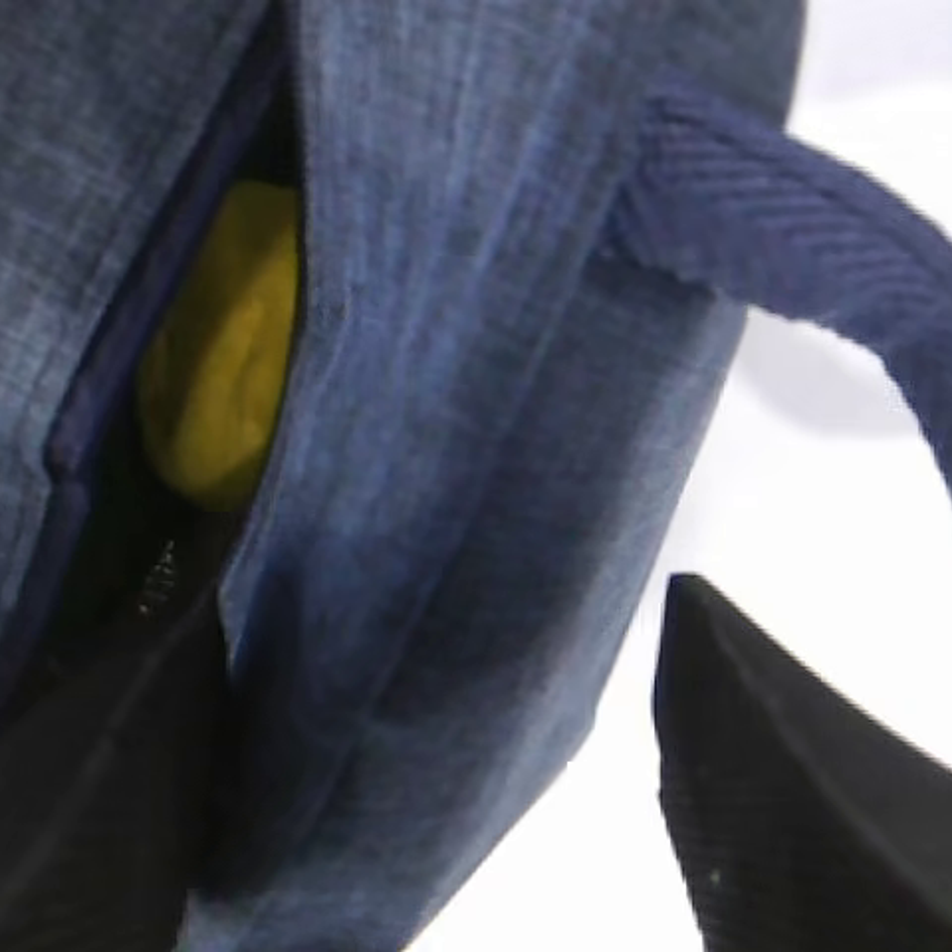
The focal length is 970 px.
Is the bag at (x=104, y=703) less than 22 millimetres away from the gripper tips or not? no
